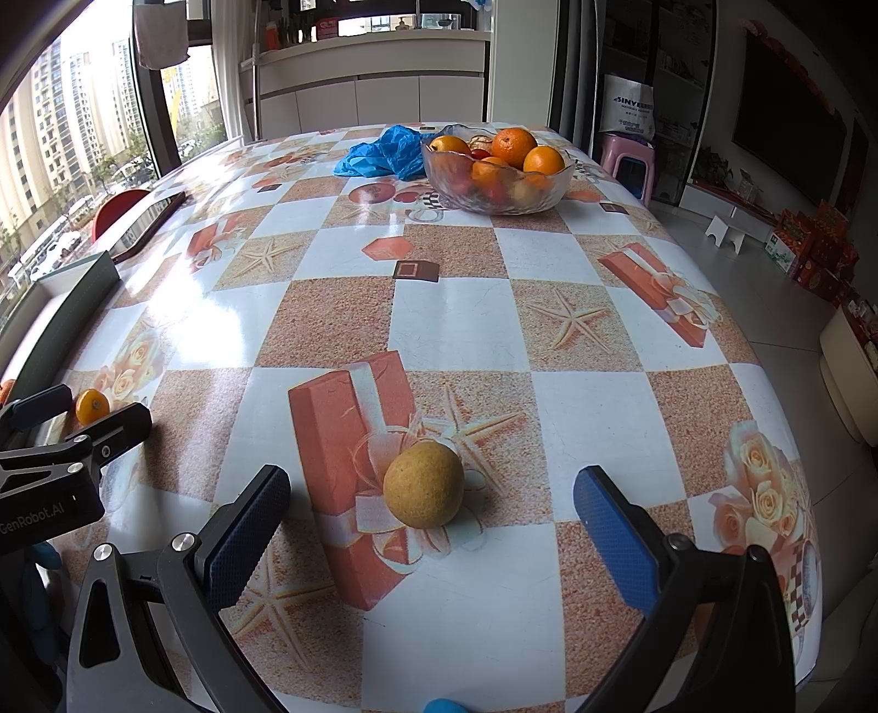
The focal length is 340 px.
If a tracker's offset is estimated x minus true x (rightward positive), and it put the estimate on the pink stool seen at (617, 147) when the truth was the tan round fruit seen at (425, 479), is the offset positive or negative?
Positive.
Which is horizontally closer to the right edge of the image, the pink stool seen at (617, 147) or the tan round fruit seen at (425, 479)?
The pink stool.
If a depth cutoff kept only the closer of the pink stool seen at (617, 147) and the tan round fruit seen at (425, 479), would the pink stool seen at (617, 147) be cut out?
Yes.
